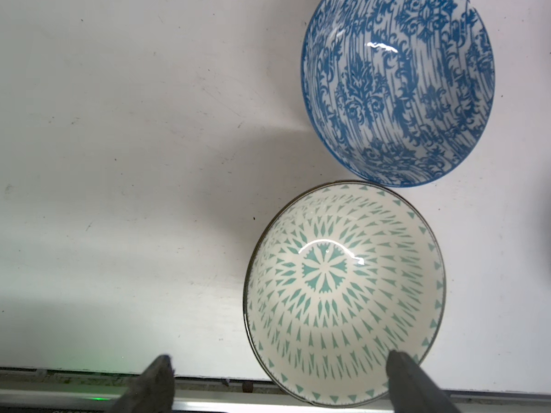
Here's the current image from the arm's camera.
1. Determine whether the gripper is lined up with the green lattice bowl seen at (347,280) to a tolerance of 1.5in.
No.
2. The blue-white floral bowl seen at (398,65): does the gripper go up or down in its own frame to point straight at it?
Up.
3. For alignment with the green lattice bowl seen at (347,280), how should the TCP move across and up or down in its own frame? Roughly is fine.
Right 4cm; down 7cm.
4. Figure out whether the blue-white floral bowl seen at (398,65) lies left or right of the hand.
Right.
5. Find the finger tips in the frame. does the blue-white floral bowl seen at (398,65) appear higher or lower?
Higher.
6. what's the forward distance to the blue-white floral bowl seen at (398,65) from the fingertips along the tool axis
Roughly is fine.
~17cm.
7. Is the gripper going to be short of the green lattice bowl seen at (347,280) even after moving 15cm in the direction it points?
No.
